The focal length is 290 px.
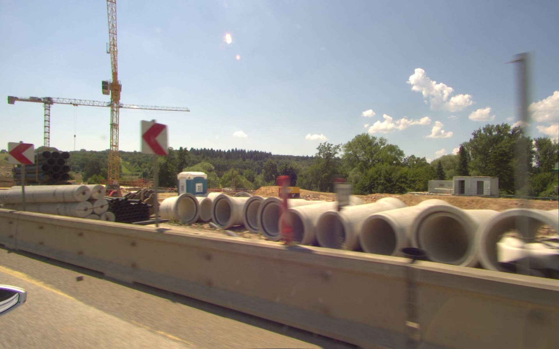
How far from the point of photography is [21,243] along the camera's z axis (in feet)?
19.9

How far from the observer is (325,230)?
7.71 m

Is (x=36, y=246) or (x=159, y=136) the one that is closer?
(x=159, y=136)

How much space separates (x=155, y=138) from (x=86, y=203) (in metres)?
5.55

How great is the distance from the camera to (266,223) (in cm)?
947

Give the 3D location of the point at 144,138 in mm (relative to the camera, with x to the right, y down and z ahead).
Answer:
(-2078, -611, 4392)

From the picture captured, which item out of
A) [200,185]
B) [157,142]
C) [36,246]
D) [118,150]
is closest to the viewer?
[157,142]

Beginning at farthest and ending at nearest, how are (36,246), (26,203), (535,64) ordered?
(26,203), (36,246), (535,64)

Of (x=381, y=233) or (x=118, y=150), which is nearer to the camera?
(x=381, y=233)

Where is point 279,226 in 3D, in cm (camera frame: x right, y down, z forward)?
(-2, 154, 978)

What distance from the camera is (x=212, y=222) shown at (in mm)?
11561

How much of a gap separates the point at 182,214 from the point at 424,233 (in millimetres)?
10300

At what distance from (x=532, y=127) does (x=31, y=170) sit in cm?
1896

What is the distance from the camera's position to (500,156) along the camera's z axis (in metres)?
70.0

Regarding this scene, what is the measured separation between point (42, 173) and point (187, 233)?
10381 mm

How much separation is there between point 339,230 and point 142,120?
5.80m

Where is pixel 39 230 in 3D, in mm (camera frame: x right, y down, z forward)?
(-4881, 984, 5798)

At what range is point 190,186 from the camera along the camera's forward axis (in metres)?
14.4

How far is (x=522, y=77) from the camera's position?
218 cm

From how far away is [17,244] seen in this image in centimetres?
610

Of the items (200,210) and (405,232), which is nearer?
(405,232)

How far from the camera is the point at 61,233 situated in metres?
5.32

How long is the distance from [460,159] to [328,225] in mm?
87501
